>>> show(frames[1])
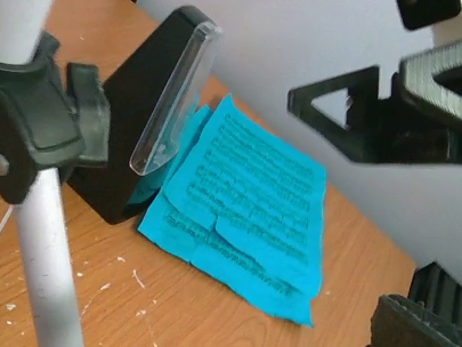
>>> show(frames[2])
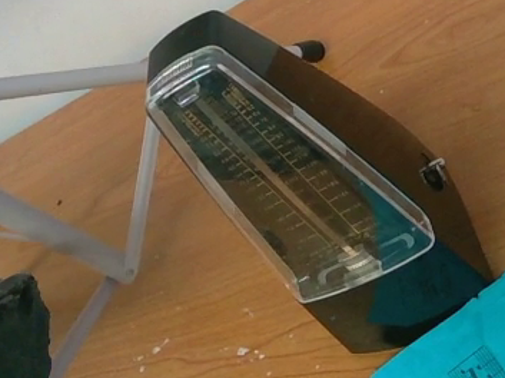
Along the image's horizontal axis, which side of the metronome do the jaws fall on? left
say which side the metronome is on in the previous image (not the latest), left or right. left
